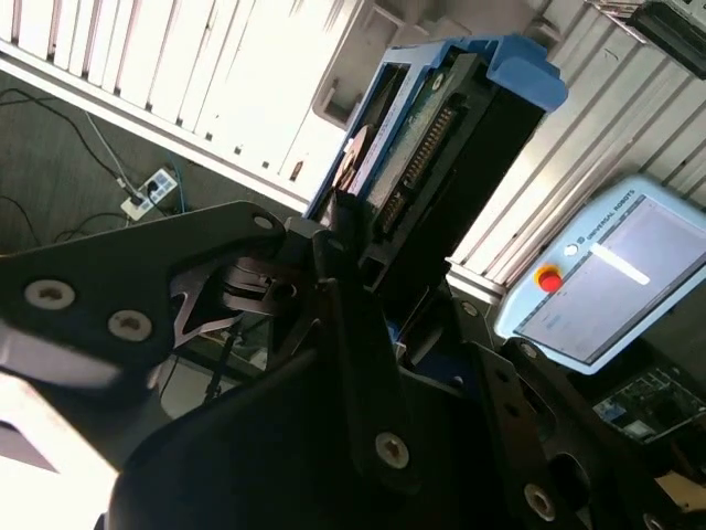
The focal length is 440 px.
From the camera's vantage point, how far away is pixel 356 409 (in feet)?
0.225

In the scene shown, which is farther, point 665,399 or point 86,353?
point 665,399

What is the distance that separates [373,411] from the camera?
70 millimetres

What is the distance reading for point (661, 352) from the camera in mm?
1841

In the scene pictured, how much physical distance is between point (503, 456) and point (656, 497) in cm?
4.0

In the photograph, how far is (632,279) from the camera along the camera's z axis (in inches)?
24.65

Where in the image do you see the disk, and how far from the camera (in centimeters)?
(441, 133), 11.5 centimeters

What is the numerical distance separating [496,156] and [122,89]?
22.17 inches

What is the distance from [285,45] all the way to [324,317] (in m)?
0.496

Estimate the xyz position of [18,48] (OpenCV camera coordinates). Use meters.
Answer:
(-0.394, -0.254, 0.512)

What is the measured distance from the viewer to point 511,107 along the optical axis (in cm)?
10.7

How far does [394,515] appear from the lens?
63mm

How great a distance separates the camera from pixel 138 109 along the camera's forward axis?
21.55 inches

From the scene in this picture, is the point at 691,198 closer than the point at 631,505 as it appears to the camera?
No

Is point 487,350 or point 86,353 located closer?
point 86,353

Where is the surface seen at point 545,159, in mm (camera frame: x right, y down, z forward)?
(254, -135, 568)

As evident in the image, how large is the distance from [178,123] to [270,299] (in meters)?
0.527

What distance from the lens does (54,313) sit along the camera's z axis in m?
0.064
